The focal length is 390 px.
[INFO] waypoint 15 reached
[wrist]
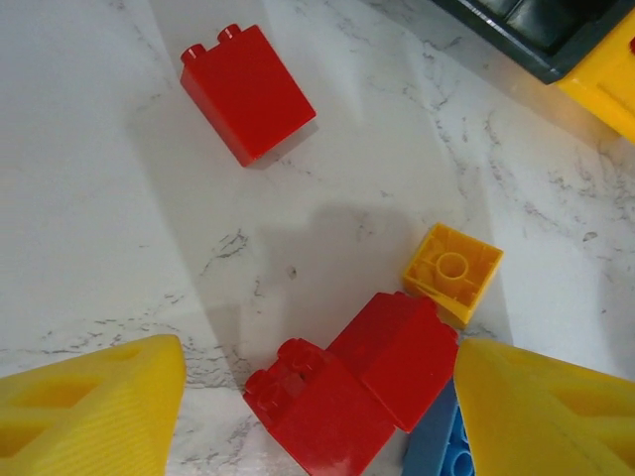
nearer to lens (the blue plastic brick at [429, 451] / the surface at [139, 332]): The surface at [139, 332]
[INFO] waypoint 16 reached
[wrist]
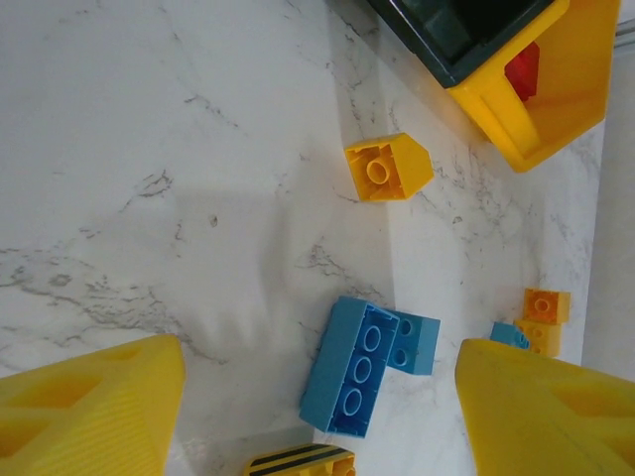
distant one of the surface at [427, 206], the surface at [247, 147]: The surface at [427, 206]
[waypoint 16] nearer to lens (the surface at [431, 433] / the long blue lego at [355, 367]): The long blue lego at [355, 367]
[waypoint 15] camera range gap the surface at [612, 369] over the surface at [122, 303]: 11.9 cm
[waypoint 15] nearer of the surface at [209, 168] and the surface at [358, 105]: The surface at [209, 168]
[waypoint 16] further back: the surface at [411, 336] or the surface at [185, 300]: The surface at [411, 336]
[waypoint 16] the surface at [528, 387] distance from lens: 6.7 cm
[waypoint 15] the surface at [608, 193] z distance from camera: 25.3 cm
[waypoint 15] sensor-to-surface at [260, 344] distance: 15.0 cm
